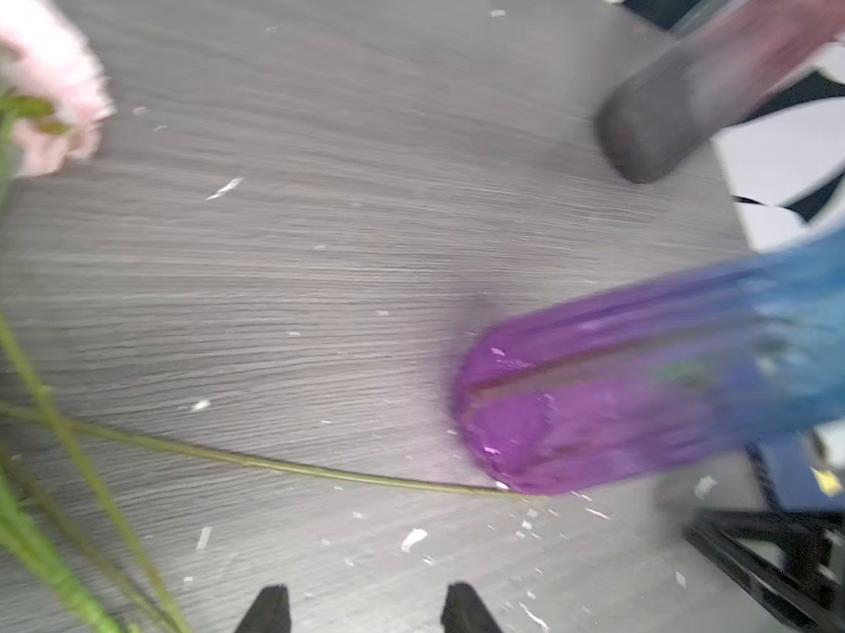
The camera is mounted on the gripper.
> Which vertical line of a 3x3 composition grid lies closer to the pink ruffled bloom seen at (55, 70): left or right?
left
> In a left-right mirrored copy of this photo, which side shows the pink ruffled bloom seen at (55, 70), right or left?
right
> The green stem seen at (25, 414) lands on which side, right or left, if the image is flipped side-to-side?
right
